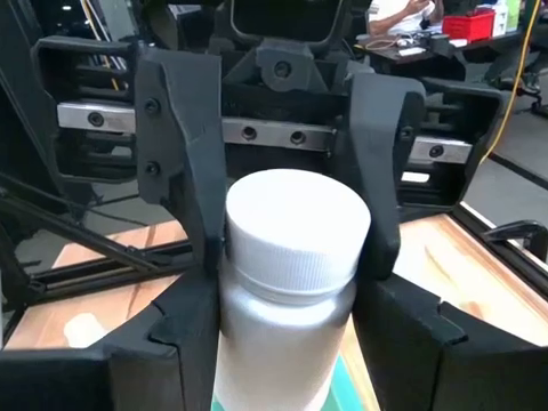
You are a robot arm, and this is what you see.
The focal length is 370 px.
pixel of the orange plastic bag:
Not visible.
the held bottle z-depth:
7.5 cm.
